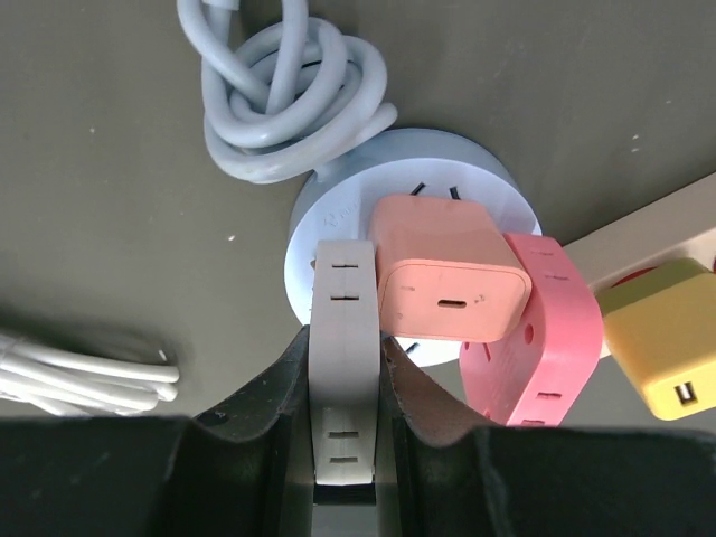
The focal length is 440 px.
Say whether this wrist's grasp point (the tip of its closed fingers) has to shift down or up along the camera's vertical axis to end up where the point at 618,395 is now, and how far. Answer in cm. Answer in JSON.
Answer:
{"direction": "down", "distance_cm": 5.3}

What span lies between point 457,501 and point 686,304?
0.151 meters

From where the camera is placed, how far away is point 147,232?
0.633 ft

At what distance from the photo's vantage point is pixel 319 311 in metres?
0.109

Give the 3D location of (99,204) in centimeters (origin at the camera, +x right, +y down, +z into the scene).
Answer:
(-11.0, -2.9, 18.5)

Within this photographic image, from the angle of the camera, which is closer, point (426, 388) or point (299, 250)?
point (426, 388)

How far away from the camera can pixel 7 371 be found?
0.205 m

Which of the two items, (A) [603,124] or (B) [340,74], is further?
(A) [603,124]

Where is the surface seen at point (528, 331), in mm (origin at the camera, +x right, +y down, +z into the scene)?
(49, 17, 124)

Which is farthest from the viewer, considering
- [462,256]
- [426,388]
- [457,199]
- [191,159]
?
[191,159]

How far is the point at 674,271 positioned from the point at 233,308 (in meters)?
0.188

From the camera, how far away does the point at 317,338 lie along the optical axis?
0.340 ft

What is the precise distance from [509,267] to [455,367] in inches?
5.40

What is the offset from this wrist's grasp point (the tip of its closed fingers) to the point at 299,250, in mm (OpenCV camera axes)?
(-18, -28, 11)

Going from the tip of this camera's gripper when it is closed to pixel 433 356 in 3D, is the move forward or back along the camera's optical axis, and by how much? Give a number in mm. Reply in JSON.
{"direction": "forward", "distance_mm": 43}

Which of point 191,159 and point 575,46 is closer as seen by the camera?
point 575,46

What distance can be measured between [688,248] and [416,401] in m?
0.142

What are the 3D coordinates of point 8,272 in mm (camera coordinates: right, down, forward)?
(-166, 0, 206)

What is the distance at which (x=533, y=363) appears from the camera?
0.387 feet

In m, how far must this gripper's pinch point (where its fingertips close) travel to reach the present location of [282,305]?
0.077

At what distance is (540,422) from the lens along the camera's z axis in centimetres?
12.9

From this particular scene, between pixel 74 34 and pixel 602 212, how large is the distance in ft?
0.696

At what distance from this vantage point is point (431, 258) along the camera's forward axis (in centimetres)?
11.6

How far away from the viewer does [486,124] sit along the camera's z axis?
6.49 inches

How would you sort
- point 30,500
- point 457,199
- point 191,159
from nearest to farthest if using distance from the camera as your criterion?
point 30,500 < point 457,199 < point 191,159

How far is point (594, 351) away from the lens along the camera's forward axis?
0.374 feet

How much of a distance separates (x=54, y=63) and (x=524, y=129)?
17.2 centimetres
